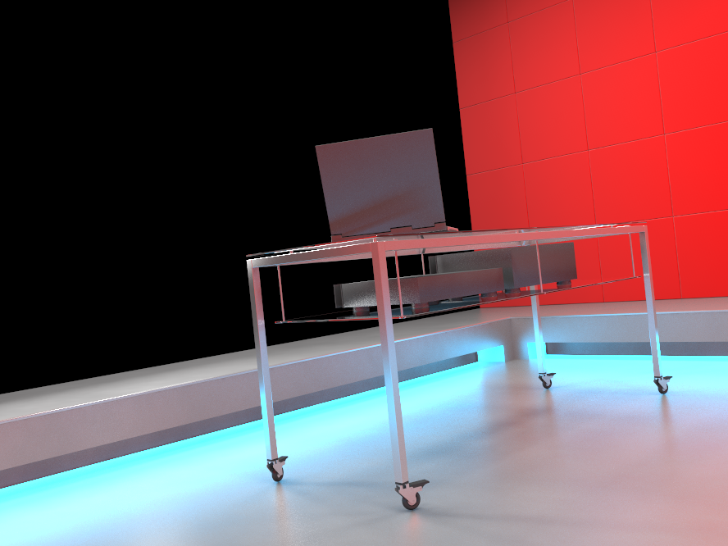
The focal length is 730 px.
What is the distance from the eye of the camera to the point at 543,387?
10.9ft

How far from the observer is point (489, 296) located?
2.40 m

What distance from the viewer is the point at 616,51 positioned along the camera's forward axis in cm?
456

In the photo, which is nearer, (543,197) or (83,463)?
(83,463)

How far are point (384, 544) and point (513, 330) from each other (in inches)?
112

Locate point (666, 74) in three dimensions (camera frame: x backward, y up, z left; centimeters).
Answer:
(-436, 119, -181)

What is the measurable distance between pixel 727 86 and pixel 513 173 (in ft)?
4.87

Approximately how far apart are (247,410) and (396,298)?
4.23ft

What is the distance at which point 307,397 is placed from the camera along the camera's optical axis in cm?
344

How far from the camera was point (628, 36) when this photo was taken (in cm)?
450

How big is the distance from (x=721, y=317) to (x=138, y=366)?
280 centimetres

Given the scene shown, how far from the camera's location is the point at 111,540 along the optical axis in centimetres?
182

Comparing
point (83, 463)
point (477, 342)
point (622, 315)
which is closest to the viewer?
point (83, 463)

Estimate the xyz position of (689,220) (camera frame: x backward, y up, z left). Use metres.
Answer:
(-4.33, 0.31, -1.94)

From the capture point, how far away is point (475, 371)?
3.99m

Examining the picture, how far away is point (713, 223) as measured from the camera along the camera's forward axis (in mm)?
4230

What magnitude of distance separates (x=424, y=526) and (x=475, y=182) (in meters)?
3.97

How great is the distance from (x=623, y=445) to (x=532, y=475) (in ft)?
1.27

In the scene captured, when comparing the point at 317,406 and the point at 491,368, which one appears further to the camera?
the point at 491,368

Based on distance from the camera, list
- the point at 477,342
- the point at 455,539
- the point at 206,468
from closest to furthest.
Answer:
the point at 455,539 → the point at 206,468 → the point at 477,342

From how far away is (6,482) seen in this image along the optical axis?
248 cm

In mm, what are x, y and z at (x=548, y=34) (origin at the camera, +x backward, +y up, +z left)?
(-4888, 1609, -1239)

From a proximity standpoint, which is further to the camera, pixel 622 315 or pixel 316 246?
pixel 622 315
